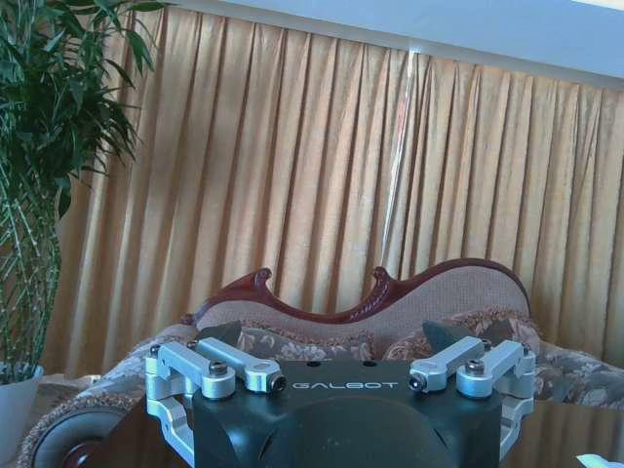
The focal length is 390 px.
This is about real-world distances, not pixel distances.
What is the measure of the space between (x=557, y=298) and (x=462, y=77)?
5.232ft

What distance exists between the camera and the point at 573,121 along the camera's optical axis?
2.598 m

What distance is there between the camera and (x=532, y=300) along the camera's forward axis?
8.317 ft

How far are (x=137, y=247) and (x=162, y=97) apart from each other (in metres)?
0.917

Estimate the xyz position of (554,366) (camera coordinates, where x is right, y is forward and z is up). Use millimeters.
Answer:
(954, 1508, -504)

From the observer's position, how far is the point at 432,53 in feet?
8.087

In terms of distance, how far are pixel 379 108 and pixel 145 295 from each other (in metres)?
1.853

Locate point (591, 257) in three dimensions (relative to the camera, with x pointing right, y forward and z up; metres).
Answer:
(1.887, 2.585, -0.129)

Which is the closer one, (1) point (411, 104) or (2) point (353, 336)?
(2) point (353, 336)

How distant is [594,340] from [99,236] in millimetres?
3225

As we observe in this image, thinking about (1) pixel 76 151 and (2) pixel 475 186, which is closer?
(1) pixel 76 151

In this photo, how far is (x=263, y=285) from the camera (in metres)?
1.851

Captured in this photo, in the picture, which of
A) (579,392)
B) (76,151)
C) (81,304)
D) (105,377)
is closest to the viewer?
(105,377)

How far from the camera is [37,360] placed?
1643mm

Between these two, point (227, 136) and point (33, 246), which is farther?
point (227, 136)

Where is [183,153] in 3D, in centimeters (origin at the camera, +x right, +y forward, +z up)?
(-78.4, 232.5, 51.8)

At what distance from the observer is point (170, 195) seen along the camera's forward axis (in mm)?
2319

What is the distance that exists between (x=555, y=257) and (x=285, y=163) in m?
1.896

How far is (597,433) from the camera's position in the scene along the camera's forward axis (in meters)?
0.582

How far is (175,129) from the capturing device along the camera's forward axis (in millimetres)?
2317

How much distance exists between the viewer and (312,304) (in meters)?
2.387

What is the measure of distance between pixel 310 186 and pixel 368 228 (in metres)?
0.442

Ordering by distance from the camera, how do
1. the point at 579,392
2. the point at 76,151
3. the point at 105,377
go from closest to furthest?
1. the point at 105,377
2. the point at 579,392
3. the point at 76,151
